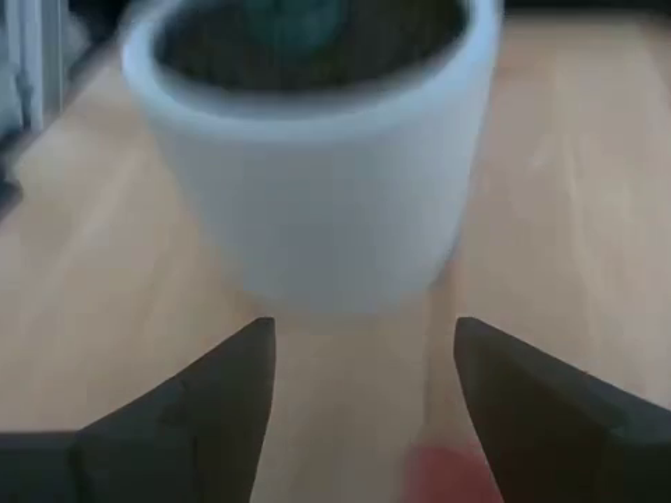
From the lens, the point at [654, 372] is about 0.121 meters away.
Of the two, the point at [210, 337] and the point at [234, 431], the farther is the point at [210, 337].
Along the camera's viewing axis, the point at [97, 344] is 0.140 meters out.
The direct distance between the point at [654, 372] and the point at [97, 344] works out to 0.162 meters.
A straight line from the point at [502, 146] to the point at [362, 112] would be 0.114 meters long.
The point at [136, 356] has a depth from the camera of 0.137 meters.
